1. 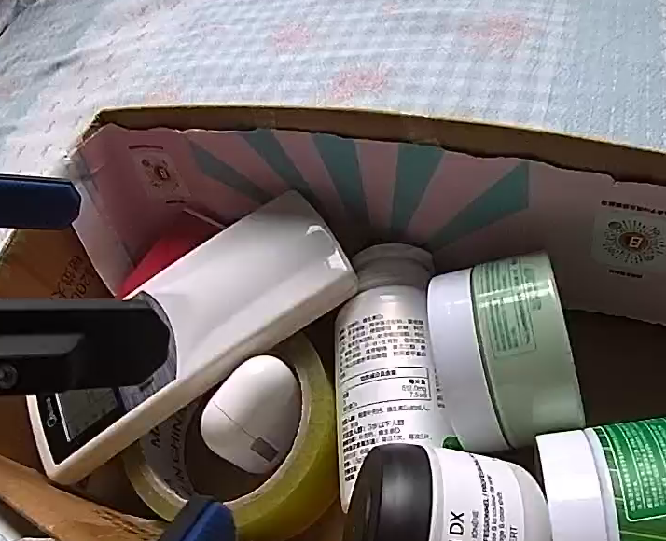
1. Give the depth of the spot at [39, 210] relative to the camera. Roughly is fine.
~9 inches.
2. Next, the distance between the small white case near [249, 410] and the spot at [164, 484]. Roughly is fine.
~2 inches.
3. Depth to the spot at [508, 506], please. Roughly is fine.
~5 inches.
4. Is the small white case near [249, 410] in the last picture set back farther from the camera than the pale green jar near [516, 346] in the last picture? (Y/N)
Y.
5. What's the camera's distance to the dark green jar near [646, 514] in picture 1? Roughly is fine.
~5 inches.
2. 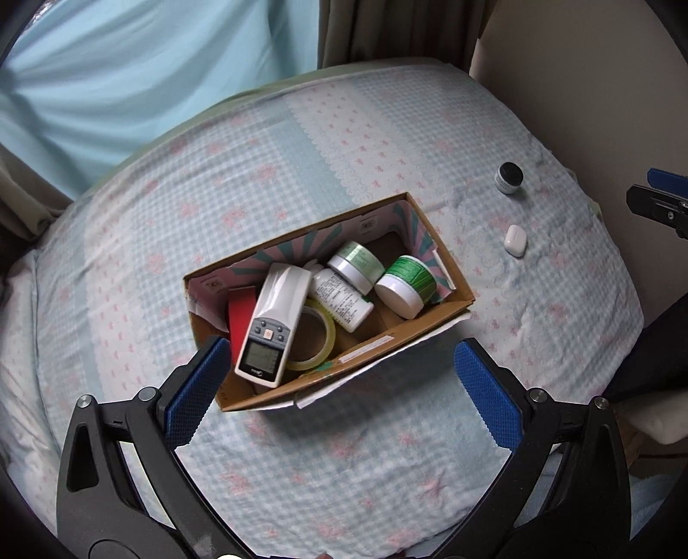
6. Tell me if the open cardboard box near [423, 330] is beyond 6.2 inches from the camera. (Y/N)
Y.
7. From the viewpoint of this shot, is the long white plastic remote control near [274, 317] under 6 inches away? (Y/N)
N.
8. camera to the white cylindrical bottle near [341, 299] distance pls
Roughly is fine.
~14 inches.
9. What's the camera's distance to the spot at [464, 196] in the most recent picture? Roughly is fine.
~18 inches.
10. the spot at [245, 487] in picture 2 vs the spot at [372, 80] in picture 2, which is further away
The spot at [372, 80] in picture 2.
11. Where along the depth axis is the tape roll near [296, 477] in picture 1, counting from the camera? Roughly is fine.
~7 inches.
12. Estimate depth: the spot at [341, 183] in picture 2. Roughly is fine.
~18 inches.
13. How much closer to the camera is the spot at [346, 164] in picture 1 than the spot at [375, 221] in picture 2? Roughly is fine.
6 inches.
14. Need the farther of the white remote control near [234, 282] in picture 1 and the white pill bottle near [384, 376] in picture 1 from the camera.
The white remote control.
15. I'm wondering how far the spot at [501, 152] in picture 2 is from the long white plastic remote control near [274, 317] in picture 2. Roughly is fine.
~24 inches.
